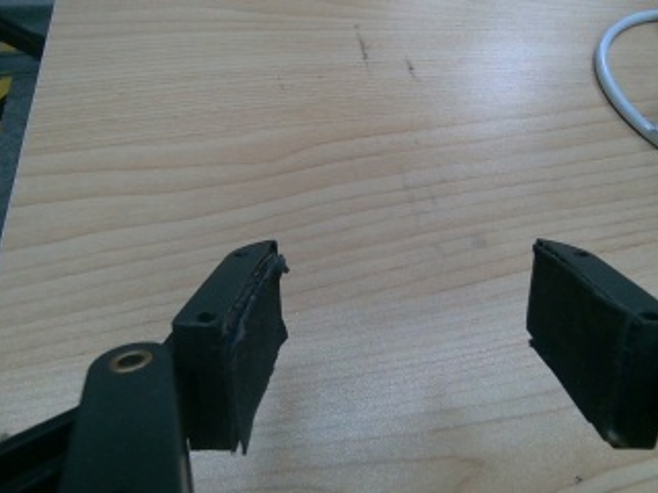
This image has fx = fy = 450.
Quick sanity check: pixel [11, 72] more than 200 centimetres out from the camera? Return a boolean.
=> False
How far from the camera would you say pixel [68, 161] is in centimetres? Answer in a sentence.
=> In this image, the depth of pixel [68, 161] is roughly 18.4 centimetres.
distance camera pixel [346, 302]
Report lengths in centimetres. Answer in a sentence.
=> Relative to the camera, pixel [346, 302] sits at a depth of 15.2 centimetres.
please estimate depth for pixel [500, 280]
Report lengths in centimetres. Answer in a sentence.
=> In this image, the depth of pixel [500, 280] is roughly 15.6 centimetres.
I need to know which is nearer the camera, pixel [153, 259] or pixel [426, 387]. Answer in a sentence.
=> Depth-wise, of pixel [153, 259] and pixel [426, 387], the nearer is pixel [426, 387].
